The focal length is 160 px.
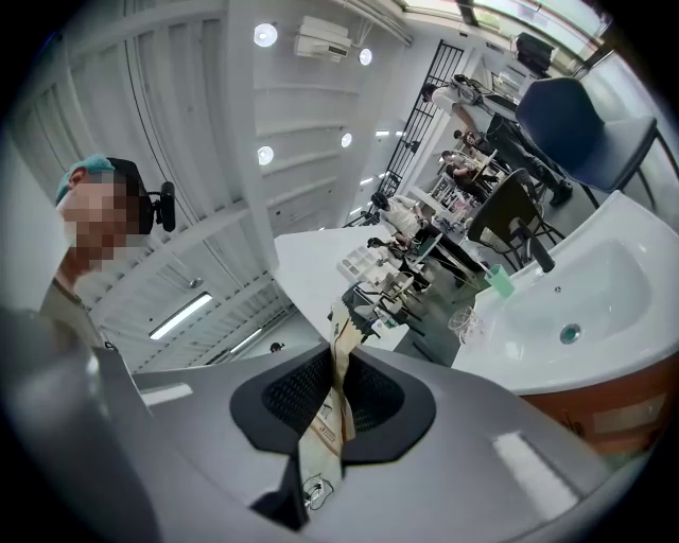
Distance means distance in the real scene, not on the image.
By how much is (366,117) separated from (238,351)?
913.4 centimetres

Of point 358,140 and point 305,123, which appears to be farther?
point 358,140

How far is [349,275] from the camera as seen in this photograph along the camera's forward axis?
152.18 inches

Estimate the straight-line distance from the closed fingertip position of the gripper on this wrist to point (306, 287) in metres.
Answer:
3.128

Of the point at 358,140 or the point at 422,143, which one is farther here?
the point at 358,140

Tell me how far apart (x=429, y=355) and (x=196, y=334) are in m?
4.232

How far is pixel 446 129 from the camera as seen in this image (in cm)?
345.4

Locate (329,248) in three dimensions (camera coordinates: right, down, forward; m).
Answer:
(-0.292, -0.439, 4.096)

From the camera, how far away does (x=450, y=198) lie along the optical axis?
460.1cm

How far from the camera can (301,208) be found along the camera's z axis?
6701mm

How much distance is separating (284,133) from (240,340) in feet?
21.709

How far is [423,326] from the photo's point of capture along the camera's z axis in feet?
5.962

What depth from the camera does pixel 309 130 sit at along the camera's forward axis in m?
4.397

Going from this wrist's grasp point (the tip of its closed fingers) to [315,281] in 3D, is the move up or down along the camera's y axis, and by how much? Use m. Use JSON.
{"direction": "down", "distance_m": 0.290}

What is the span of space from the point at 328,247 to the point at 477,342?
3.879 m

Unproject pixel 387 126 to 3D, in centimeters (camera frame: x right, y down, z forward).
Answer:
(180.9, -536.5, 493.7)

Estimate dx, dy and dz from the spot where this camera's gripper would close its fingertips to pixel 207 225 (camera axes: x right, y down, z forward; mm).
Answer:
(-1427, -488, 1309)

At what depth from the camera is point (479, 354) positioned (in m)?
0.318

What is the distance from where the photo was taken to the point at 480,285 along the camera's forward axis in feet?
4.240

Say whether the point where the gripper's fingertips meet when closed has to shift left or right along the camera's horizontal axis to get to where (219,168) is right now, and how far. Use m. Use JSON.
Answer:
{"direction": "left", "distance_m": 1.188}

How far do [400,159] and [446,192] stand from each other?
214.3 centimetres

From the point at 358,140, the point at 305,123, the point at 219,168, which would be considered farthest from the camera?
the point at 358,140

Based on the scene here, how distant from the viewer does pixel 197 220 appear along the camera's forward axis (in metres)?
1.388

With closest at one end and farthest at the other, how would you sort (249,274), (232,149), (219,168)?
(232,149) → (219,168) → (249,274)

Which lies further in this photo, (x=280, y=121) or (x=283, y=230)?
(x=283, y=230)

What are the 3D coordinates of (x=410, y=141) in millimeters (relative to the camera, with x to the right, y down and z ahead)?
(2442, -4389, 4597)

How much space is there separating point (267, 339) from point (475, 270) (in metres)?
5.264
